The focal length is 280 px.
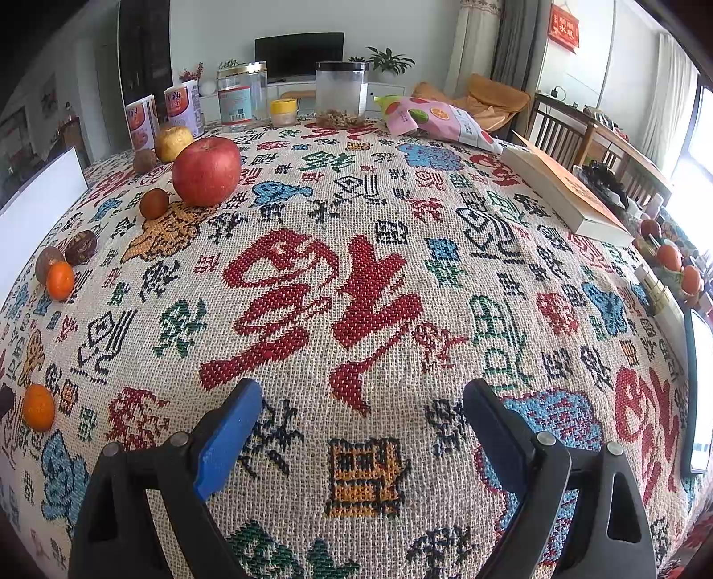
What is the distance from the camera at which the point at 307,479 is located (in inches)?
3.59

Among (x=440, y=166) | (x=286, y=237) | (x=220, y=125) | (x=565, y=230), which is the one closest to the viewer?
(x=286, y=237)

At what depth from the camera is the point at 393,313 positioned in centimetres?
14.6

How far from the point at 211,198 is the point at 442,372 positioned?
217 millimetres

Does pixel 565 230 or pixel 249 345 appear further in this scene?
pixel 565 230

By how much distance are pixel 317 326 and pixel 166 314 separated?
0.309 feet

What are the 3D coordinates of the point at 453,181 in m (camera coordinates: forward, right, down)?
(0.256, 0.098, -0.132)

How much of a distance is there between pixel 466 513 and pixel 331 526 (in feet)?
0.180

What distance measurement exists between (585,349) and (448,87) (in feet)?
8.996

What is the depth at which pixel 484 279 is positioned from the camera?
0.166 metres

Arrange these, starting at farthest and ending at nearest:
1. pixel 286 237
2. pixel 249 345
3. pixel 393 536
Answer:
pixel 286 237, pixel 249 345, pixel 393 536

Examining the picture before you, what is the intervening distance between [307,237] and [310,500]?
0.156 metres

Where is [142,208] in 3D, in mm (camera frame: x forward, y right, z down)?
(182, -202, -91)

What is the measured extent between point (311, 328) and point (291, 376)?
0.028 meters

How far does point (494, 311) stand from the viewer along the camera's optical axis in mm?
151

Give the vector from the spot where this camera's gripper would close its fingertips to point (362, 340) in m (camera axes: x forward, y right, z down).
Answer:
(0.005, 0.000, -0.020)

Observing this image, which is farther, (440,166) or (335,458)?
(440,166)

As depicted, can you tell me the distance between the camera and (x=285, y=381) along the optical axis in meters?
0.117

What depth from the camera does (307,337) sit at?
133 mm

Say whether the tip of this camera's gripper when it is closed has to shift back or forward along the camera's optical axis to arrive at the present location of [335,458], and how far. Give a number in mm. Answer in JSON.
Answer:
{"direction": "back", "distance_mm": 31}

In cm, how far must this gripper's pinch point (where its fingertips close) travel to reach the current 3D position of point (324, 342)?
2.7

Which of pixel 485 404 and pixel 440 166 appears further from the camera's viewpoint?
pixel 440 166

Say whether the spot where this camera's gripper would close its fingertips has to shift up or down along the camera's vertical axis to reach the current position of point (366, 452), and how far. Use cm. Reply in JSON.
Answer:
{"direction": "down", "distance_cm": 2.3}

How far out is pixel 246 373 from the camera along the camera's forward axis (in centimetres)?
11.8

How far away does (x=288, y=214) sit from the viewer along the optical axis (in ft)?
0.607

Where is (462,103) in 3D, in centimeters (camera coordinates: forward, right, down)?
(151.7, 75.7, -151.1)

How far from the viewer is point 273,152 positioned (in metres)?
0.289
